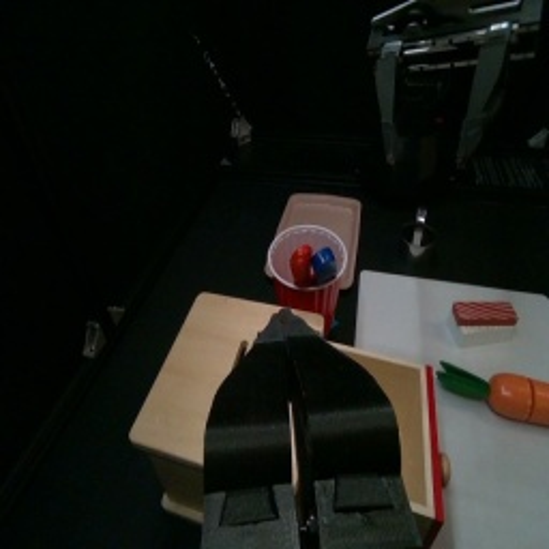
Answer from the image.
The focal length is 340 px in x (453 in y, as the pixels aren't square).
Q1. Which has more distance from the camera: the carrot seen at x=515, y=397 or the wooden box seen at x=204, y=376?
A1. The carrot

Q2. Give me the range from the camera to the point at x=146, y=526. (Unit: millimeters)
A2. 344 millimeters

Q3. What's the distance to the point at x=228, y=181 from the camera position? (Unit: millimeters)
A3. 764 millimeters

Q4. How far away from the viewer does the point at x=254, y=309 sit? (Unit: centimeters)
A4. 36.1 centimeters

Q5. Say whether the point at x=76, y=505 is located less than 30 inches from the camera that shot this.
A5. Yes

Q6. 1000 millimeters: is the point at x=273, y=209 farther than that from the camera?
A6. No

